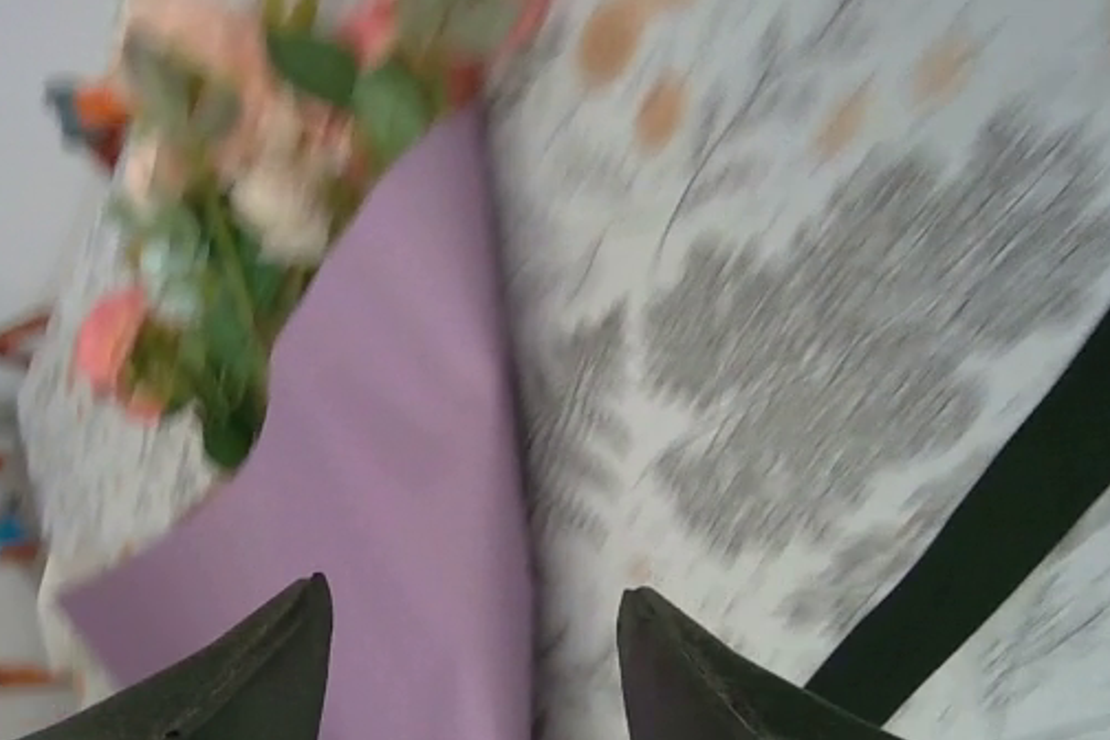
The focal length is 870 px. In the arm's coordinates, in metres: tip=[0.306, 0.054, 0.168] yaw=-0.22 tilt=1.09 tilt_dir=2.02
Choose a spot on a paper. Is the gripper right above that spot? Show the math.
Paper: pixel (366, 606)
Going straight down, the gripper lands at: (889, 525)
Gap right in the picture ~ -0.204 m
Gap up in the picture ~ -0.054 m
Picture right, in the arm's axes = (cos(yaw), sin(yaw)) = (cos(-0.22), sin(-0.22)) = (0.976, -0.218)
Picture up, in the arm's axes = (-sin(yaw), cos(yaw)) = (0.218, 0.976)
Move = gap right * picture right + gap up * picture up = -0.204 * (0.976, -0.218) + (-0.054) * (0.218, 0.976) = (-0.211, -0.008) m
New position = tip + move = (0.306, 0.054) + (-0.211, -0.008) = (0.095, 0.046) m
Length of the move = sqrt((-0.211)**2 + (-0.008)**2) = 0.211 m
Lined up (within 0.02 m)? 0.211 >= 0.02, so no
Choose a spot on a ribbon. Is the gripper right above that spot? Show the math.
Ribbon: pixel (1029, 494)
Going straight down, the gripper lands at: (889, 525)
Gap right in the picture ~ 0.035 m
Gap up in the picture ~ 0.012 m
Picture right, in the arm's axes = (cos(yaw), sin(yaw)) = (cos(-0.22), sin(-0.22)) = (0.976, -0.218)
Picture up, in the arm's axes = (-sin(yaw), cos(yaw)) = (0.218, 0.976)
Move = gap right * picture right + gap up * picture up = 0.035 * (0.976, -0.218) + 0.012 * (0.218, 0.976) = (0.037, 0.004) m
New position = tip + move = (0.306, 0.054) + (0.037, 0.004) = (0.343, 0.058) m
Length of the move = sqrt(0.037**2 + 0.004**2) = 0.037 m
Lined up (within 0.02 m)? 0.037 >= 0.02, so no
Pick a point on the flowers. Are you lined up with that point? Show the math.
Flowers: pixel (249, 164)
Going straight down, the gripper lands at: (889, 525)
Gap right in the picture ~ -0.277 m
Gap up in the picture ~ 0.146 m
Picture right, in the arm's axes = (cos(yaw), sin(yaw)) = (cos(-0.22), sin(-0.22)) = (0.976, -0.218)
Picture up, in the arm's axes = (-sin(yaw), cos(yaw)) = (0.218, 0.976)
Move = gap right * picture right + gap up * picture up = -0.277 * (0.976, -0.218) + 0.146 * (0.218, 0.976) = (-0.239, 0.203) m
New position = tip + move = (0.306, 0.054) + (-0.239, 0.203) = (0.067, 0.257) m
Length of the move = sqrt((-0.239)**2 + 0.203**2) = 0.314 m
Lined up (within 0.02 m)? 0.314 >= 0.02, so no
